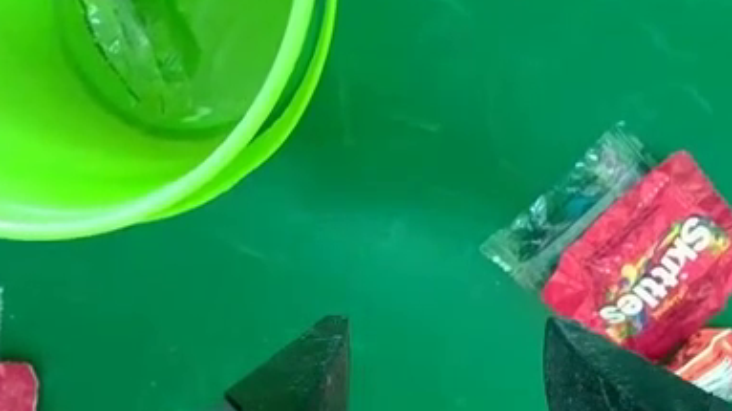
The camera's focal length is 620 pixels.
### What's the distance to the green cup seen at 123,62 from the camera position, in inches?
9.8 in

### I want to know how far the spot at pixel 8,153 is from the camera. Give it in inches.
7.8 in

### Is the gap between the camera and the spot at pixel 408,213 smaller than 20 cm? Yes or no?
no

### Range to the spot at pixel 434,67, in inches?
10.3 in

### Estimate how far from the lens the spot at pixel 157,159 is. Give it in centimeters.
24.3 cm

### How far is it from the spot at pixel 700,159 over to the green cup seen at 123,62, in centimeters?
23.9 cm

